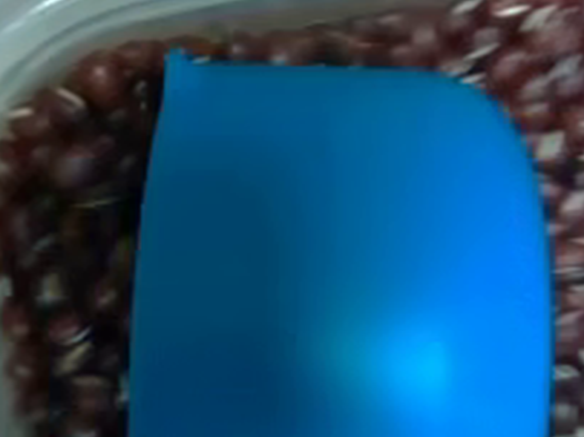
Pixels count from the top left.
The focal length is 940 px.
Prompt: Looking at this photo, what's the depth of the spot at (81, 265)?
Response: 149 mm

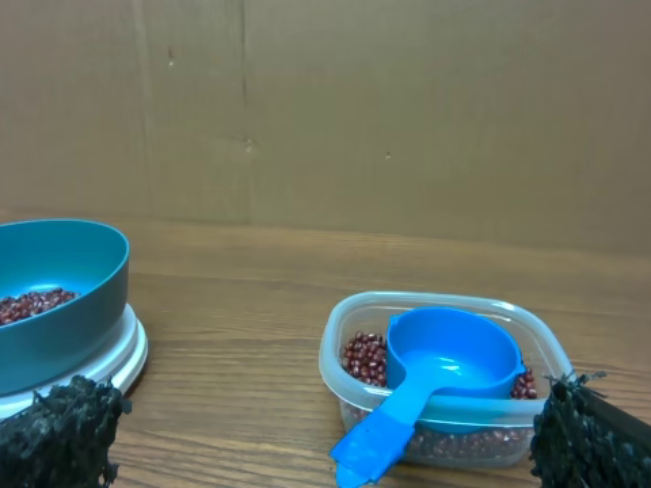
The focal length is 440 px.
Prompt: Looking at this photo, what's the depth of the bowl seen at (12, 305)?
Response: 345 mm

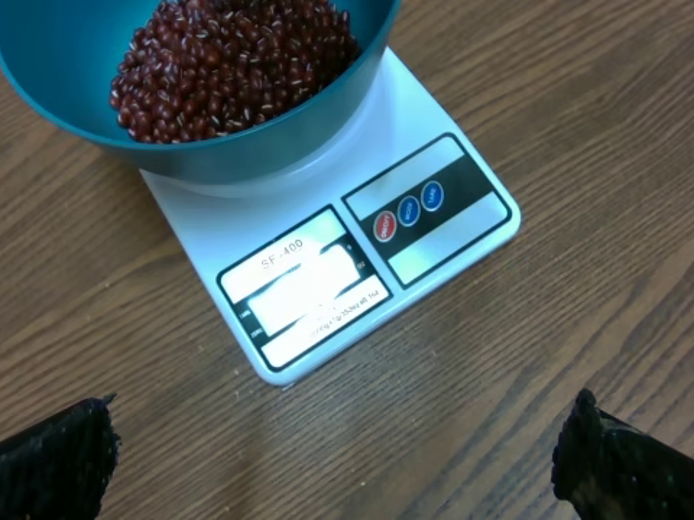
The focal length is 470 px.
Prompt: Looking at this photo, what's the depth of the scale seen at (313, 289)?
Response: 226 mm

